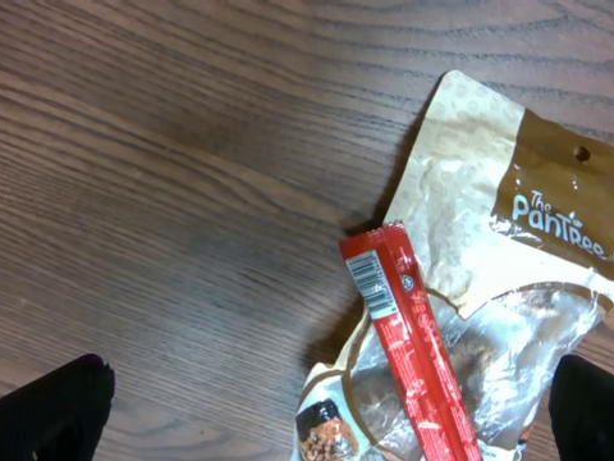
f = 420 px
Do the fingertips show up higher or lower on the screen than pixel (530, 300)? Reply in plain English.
In the shot, the fingertips appear lower than pixel (530, 300).

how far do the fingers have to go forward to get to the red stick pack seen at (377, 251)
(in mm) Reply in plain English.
To be level with the red stick pack, the gripper must still advance 107 mm.

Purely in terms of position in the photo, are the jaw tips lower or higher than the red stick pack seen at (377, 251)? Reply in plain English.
In the photo, the jaw tips appear lower than the red stick pack seen at (377, 251).

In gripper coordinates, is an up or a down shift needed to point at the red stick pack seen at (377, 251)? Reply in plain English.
In the tool frame, pointing straight at the red stick pack seen at (377, 251) requires the gripper to move down.

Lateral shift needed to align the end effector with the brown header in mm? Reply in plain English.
The lateral offset of the brown header from the gripper fingertips is 115 mm to the right.

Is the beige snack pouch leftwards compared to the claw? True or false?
false

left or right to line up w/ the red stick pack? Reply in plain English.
To reach the red stick pack, the hand has to go right.

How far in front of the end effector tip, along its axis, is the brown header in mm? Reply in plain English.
The remaining forward travel before the fingers are even with the brown header is 113 mm.

